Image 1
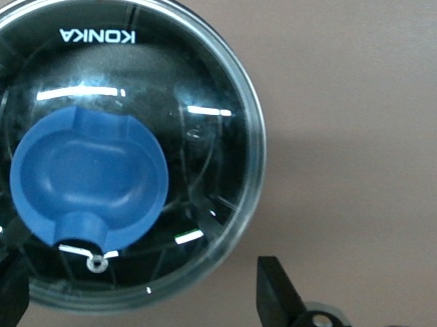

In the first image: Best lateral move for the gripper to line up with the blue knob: left.
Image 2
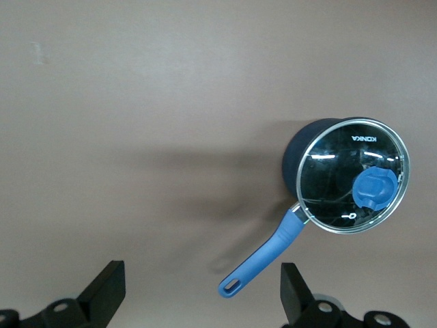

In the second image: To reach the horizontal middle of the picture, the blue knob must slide left.
